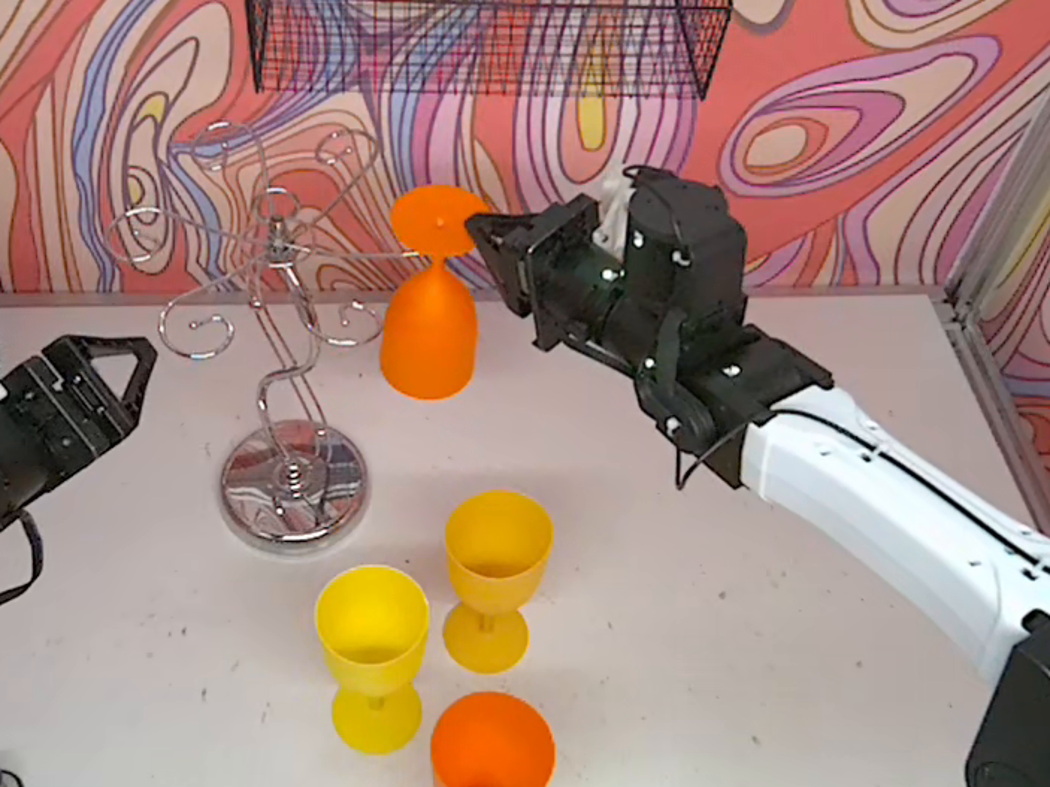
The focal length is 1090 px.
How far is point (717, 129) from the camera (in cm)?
113.2
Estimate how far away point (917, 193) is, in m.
1.19
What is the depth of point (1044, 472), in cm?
114.5
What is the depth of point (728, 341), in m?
0.67
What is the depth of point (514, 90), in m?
1.10
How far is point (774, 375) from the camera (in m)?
0.63
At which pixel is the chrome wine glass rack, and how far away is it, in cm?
(290, 486), 105.0 cm
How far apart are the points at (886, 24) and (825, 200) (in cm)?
20.0
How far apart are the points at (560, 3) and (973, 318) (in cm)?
65.1
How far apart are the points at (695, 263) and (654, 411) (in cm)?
9.2
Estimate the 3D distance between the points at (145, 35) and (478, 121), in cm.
33.8
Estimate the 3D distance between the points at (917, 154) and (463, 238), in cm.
62.7
